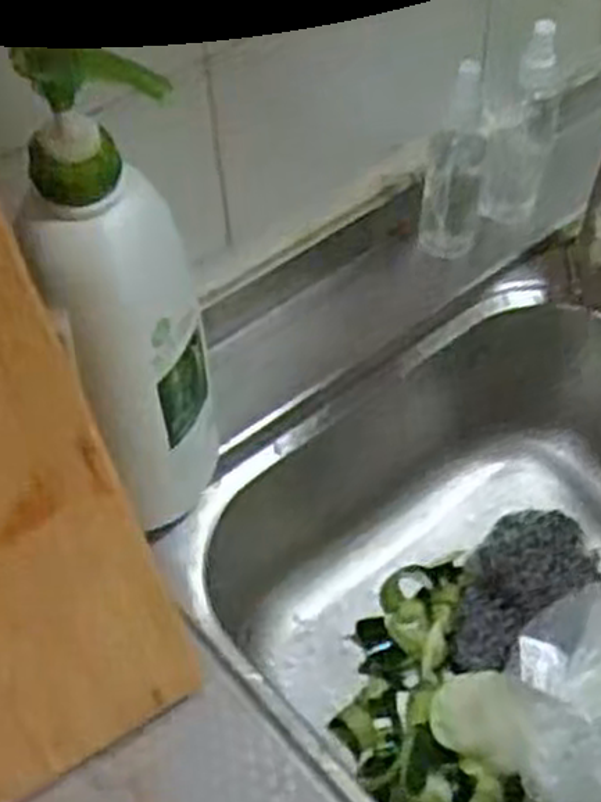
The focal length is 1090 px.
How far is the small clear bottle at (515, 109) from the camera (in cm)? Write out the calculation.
Edge pixels: (532, 20), (509, 226)
True span ≈ 14.0 cm
Span in the image = √((532 − 509)² + (226 − 20)²) = 207 px
Depth = focal length × true span ÷ span in the image = 1090 × 14.0 ÷ 207 = 73.7 cm
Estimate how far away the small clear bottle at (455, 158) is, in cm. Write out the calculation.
Edge pixels: (463, 59), (444, 259)
True span ≈ 13.2 cm
Span in the image = √((463 − 444)² + (259 − 59)²) = 201 px
Depth = focal length × true span ÷ span in the image = 1090 × 13.2 ÷ 201 = 71.6 cm
